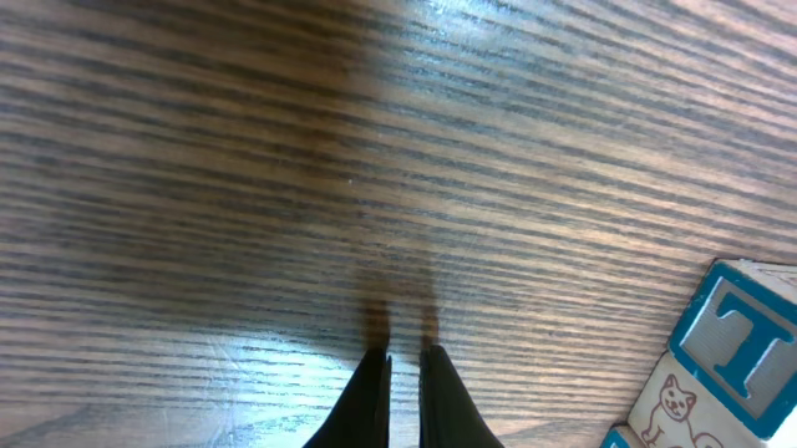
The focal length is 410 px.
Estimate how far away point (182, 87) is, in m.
0.066
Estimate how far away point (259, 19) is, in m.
0.063
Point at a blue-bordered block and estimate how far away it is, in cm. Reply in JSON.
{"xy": [735, 335], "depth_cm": 9.3}
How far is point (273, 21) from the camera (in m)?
0.064
